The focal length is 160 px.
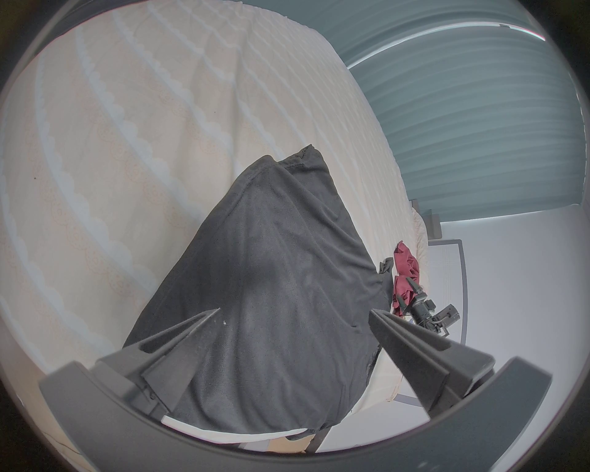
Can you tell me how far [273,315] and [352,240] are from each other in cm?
21.1

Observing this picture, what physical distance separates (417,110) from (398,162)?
0.513 meters

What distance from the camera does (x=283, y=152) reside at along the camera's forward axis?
0.224 metres

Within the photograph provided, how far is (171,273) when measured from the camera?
0.381ft

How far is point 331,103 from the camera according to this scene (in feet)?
1.217

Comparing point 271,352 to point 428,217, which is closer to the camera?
point 271,352

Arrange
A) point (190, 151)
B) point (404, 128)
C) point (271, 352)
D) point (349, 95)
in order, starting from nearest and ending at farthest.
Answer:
point (190, 151)
point (271, 352)
point (349, 95)
point (404, 128)

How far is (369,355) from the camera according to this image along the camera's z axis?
0.361m

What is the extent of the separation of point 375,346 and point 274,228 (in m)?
0.472

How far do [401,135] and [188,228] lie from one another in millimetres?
1611

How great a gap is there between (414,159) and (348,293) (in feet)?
5.022

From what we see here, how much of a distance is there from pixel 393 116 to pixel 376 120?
0.399m

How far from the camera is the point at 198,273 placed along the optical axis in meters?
0.130

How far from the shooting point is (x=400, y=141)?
1.100 meters

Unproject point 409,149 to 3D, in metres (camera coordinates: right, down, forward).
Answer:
(1.017, -0.764, 1.111)

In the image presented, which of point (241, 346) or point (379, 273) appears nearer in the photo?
point (241, 346)

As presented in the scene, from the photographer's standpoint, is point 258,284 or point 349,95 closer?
point 258,284

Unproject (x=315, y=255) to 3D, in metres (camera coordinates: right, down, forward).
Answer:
(0.032, 0.030, 0.238)

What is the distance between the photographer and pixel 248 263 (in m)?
0.165

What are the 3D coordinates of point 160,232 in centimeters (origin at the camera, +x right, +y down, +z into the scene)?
(-11.7, -0.2, 11.4)

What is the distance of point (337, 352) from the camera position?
264 mm

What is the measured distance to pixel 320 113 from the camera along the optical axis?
317mm

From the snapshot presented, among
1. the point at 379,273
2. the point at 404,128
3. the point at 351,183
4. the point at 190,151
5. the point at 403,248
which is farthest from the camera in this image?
the point at 404,128
